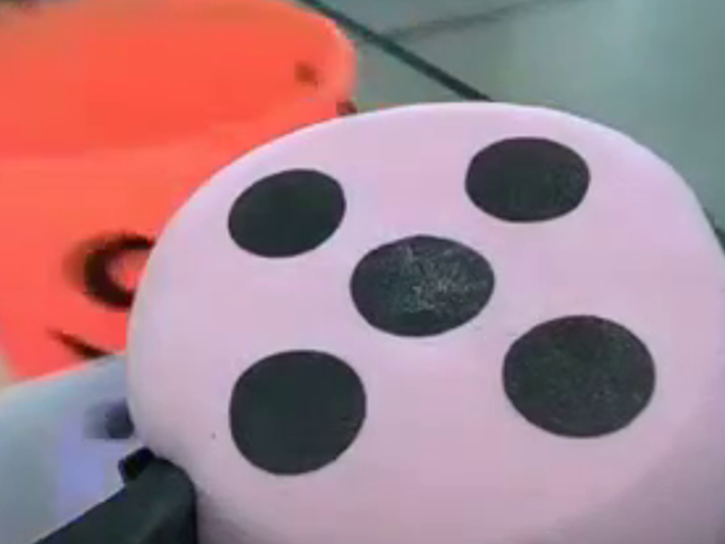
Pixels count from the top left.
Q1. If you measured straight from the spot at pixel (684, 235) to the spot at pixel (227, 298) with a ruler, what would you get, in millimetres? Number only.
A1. 55

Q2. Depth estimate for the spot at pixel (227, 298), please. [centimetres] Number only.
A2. 10.7

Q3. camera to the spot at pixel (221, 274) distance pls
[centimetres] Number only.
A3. 10.9

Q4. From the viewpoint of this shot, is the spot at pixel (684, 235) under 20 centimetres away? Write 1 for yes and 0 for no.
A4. 1

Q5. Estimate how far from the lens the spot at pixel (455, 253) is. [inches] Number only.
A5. 4.0

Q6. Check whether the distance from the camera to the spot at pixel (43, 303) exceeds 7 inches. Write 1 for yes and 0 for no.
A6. 1

